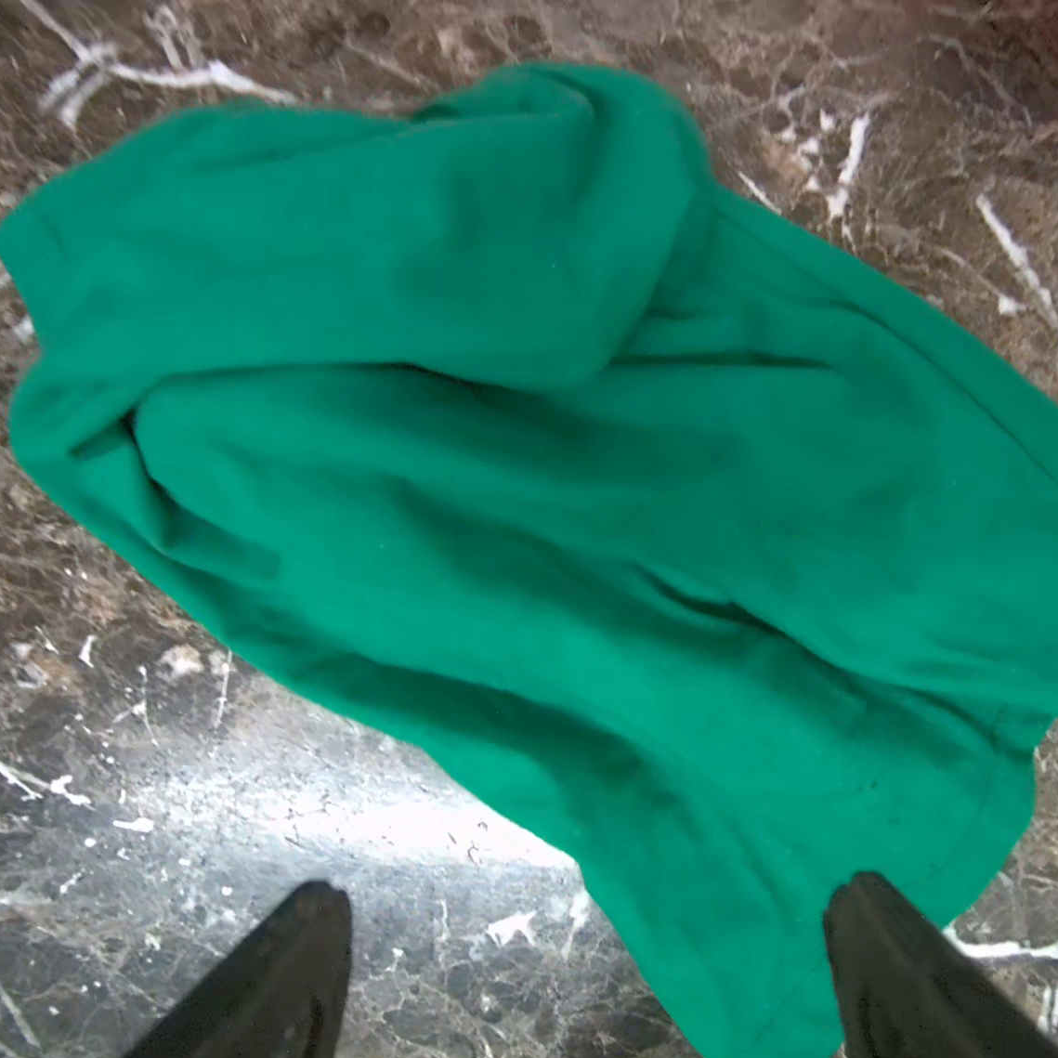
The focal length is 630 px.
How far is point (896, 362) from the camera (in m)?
0.235
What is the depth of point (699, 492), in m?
0.229
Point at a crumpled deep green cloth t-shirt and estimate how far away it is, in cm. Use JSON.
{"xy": [569, 484], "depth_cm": 21.7}
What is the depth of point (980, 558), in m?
0.233
